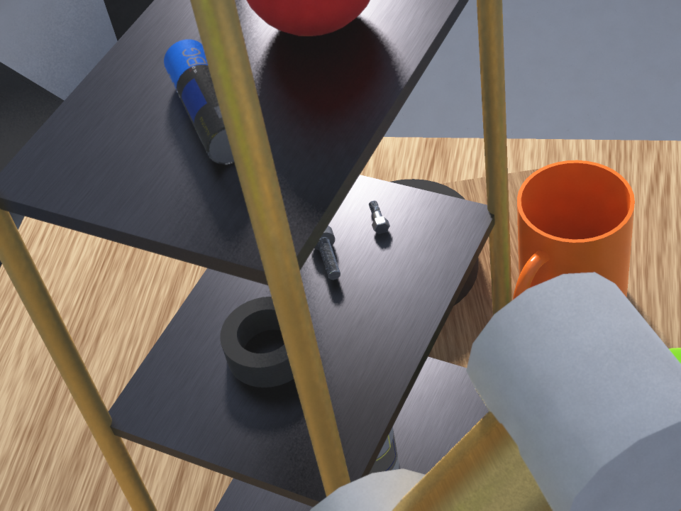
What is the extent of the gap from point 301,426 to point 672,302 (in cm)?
39.1

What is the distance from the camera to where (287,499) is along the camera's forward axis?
80.6 cm

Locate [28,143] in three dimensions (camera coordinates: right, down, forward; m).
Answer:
(-0.145, -0.052, 0.527)

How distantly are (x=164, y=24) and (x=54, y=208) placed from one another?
13.1 centimetres

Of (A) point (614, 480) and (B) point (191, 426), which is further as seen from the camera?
(B) point (191, 426)

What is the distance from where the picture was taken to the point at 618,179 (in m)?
0.836

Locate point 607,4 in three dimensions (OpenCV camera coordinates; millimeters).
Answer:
(630, -592, 2680)

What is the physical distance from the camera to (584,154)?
101.3 cm

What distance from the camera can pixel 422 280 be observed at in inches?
26.88

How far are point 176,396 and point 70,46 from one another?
7.743 ft

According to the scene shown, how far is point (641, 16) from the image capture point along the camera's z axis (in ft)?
8.639

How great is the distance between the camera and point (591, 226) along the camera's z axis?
2.936 ft

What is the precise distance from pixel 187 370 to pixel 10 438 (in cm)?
29.1

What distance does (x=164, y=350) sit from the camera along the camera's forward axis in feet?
2.208

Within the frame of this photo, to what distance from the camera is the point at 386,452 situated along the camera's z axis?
0.775 m

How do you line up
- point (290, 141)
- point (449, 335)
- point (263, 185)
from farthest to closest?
point (449, 335), point (290, 141), point (263, 185)

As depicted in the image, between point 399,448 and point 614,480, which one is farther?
point 399,448
